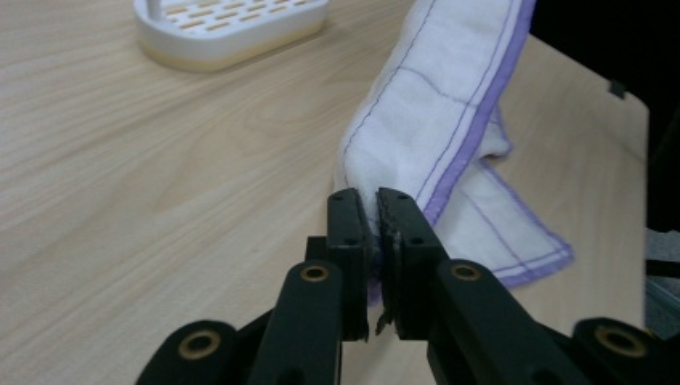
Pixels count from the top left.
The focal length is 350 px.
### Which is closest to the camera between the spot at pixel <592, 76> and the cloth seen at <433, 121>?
The cloth seen at <433, 121> sits closer.

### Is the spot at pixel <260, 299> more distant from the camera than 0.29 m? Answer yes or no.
No

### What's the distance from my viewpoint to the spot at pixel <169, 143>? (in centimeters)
Maybe 18.9 cm.

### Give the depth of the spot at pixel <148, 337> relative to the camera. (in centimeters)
13.1 cm or so.

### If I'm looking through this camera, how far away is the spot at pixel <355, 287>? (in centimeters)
Roughly 7.7 cm.

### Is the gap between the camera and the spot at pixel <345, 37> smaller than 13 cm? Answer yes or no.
No

